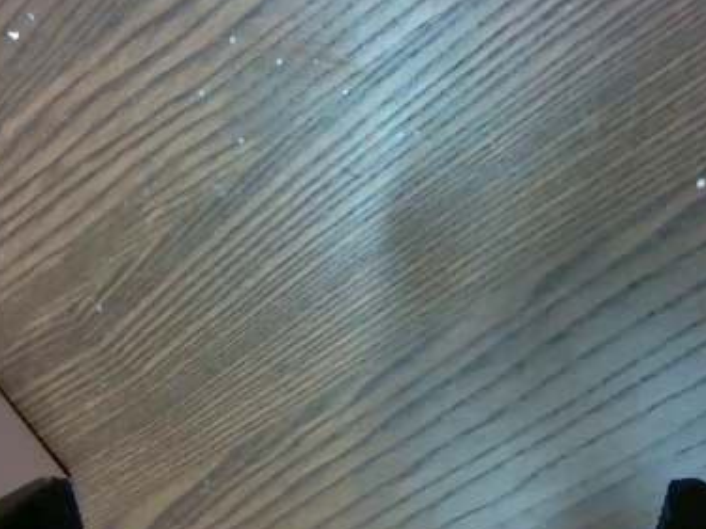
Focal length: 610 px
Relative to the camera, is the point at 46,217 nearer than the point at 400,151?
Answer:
no
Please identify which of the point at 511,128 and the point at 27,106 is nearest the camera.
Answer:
The point at 511,128, by the look of it.
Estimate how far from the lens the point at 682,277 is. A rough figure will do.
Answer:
21 cm or so.
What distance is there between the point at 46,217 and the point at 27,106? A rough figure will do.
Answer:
Around 4 cm, point to point.
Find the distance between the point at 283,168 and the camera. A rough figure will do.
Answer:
It's roughly 23 cm from the lens.
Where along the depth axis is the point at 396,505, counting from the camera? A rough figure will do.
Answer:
The depth is 25 cm.
